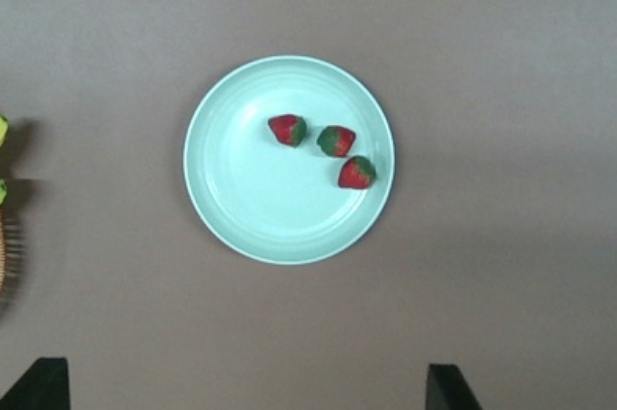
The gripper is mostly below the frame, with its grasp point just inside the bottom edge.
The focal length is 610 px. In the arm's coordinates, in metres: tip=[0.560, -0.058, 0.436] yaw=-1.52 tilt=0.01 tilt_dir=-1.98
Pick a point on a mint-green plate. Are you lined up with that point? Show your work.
Mint-green plate: pixel (273, 201)
Spot straight below the gripper: (271, 191)
Offset right in the image: about 0.001 m
Offset up in the image: about -0.010 m
Image right, in the arm's axes = (cos(yaw), sin(yaw)) = (cos(-1.52), sin(-1.52)) = (0.051, -0.999)
Image up, in the arm's axes = (-sin(yaw), cos(yaw)) = (0.999, 0.051)
Move = offset right * image right + offset up * image up = 0.001 * (0.051, -0.999) + (-0.010) * (0.999, 0.051) = (-0.010, -0.002) m
New position = tip + move = (0.560, -0.058) + (-0.010, -0.002) = (0.550, -0.060) m
Distance to move = sqrt((-0.010)^2 + (-0.002)^2) = 0.010 m
Lined up (within 0.02 m)? 0.010 < 0.02, so yes
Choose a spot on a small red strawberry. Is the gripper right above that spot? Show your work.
Small red strawberry: pixel (287, 127)
Spot straight below the gripper: (271, 191)
Offset right in the image: about 0.016 m
Offset up in the image: about 0.062 m
Image right, in the arm's axes = (cos(yaw), sin(yaw)) = (cos(-1.52), sin(-1.52)) = (0.051, -0.999)
Image up, in the arm's axes = (-sin(yaw), cos(yaw)) = (0.999, 0.051)
Move = offset right * image right + offset up * image up = 0.016 * (0.051, -0.999) + 0.062 * (0.999, 0.051) = (0.063, -0.013) m
New position = tip + move = (0.560, -0.058) + (0.063, -0.013) = (0.623, -0.071) m
Distance to move = sqrt(0.063^2 + (-0.013)^2) = 0.064 m
Lined up (within 0.02 m)? 0.064 >= 0.02, so no
